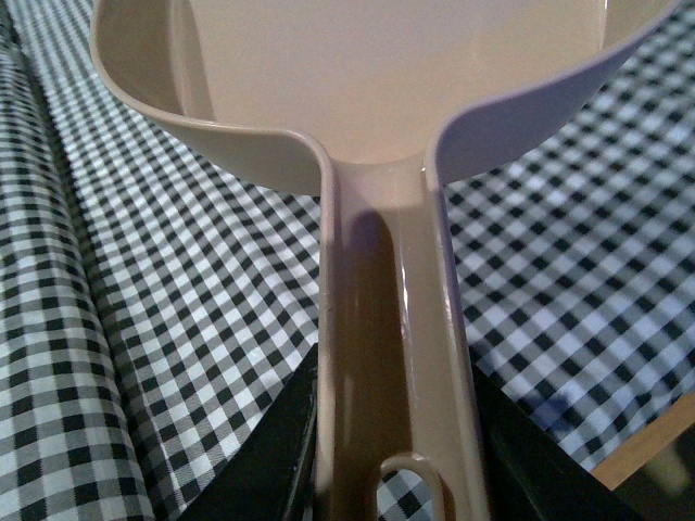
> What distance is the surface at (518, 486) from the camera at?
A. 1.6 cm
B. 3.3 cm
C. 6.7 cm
C. 6.7 cm
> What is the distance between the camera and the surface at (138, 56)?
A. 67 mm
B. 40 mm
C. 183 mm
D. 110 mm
C. 183 mm
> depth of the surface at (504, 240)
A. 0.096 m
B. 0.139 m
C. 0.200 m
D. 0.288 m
D. 0.288 m
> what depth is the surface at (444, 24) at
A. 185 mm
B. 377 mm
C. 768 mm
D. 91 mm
A. 185 mm
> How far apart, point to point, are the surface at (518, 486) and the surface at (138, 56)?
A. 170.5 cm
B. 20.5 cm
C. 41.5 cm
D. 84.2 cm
B. 20.5 cm
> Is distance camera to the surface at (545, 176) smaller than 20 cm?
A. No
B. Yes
A. No
